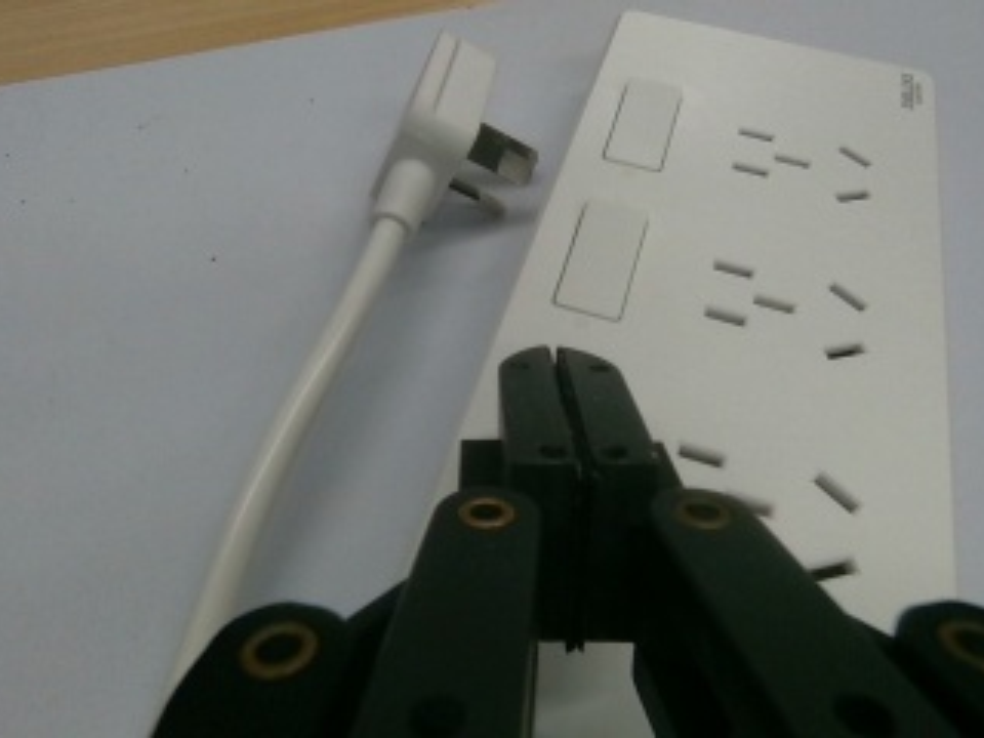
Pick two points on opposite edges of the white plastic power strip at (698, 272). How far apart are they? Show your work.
Real size ~ 8.5 cm
Opposite edges: (546, 214), (945, 367)
Apparent size = sqrt((945 - 546)**2 + (367 - 214)**2) = 427 px
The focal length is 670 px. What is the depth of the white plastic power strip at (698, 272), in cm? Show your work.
Depth = focal length * real size / apparent size = 670 * 8.5 / 427 = 13.3 cm
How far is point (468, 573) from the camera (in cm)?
6.0
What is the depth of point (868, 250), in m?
0.14
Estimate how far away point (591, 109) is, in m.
0.16
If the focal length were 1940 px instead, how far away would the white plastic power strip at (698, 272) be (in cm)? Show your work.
Depth = focal length * real size / apparent size = 1940 * 8.5 / 427 = 38.6 cm
